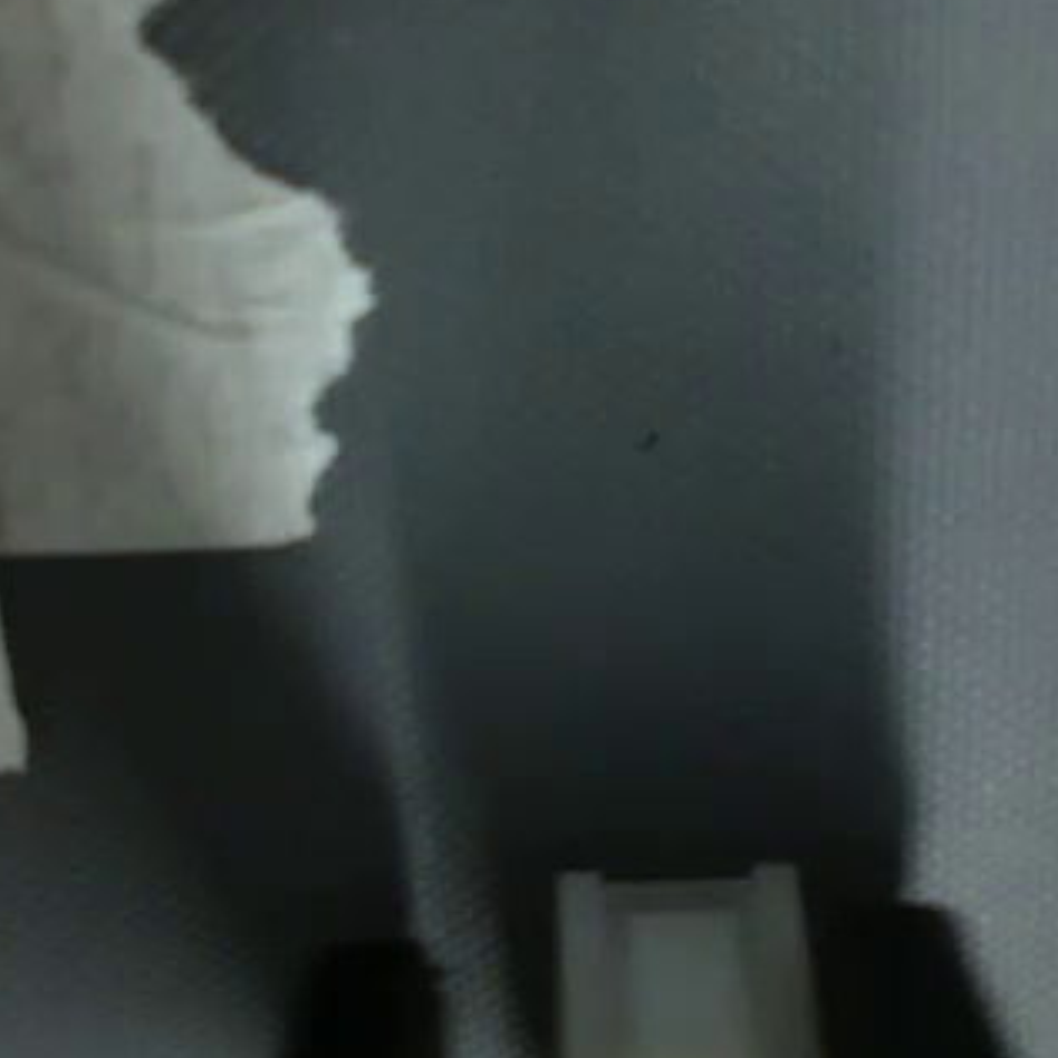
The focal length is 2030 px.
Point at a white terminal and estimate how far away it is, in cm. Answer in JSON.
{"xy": [677, 982], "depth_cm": 9.5}
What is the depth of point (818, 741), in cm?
9.7
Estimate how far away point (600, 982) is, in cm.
9.6
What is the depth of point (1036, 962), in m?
0.106
